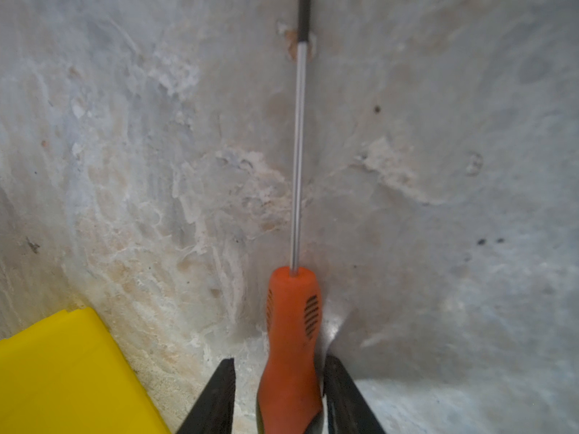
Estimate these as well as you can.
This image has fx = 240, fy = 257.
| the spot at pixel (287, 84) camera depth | 7.1 centimetres |
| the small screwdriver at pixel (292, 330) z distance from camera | 7.7 centimetres |
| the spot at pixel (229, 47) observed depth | 7.3 centimetres |
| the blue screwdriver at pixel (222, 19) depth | not in view |
